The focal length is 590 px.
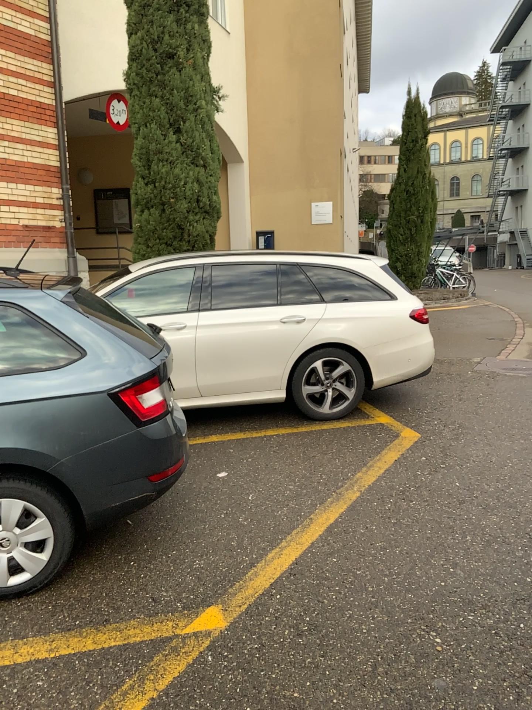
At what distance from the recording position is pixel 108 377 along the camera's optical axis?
2.74 meters

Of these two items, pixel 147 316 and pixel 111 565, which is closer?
pixel 111 565

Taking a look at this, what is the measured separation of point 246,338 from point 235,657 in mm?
2913

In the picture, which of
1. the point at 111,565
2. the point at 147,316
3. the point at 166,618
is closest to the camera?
the point at 166,618

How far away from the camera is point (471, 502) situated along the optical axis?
352 cm

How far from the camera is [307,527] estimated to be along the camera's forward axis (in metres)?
3.30

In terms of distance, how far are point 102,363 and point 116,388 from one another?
0.44ft

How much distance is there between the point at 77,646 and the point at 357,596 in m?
1.19

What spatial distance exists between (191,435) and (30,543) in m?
2.11

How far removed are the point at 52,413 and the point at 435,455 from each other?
9.04 feet

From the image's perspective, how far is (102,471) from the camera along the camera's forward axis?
2729 millimetres

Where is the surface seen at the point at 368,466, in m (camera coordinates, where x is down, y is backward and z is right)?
(0.82, -4.11, 0.72)

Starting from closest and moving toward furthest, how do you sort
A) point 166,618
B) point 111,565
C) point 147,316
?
point 166,618 → point 111,565 → point 147,316

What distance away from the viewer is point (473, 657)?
2254mm

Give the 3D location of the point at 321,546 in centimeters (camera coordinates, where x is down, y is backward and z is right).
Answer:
(103, -308, 29)

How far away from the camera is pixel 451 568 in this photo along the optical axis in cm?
284

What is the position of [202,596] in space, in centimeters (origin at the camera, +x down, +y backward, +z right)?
(112, -266, -28)

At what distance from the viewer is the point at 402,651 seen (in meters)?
2.29

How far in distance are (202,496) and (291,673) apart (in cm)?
161

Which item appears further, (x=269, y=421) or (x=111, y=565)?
(x=269, y=421)

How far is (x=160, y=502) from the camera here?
360 centimetres

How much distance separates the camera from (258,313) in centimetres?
497

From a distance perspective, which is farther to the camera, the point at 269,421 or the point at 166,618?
the point at 269,421
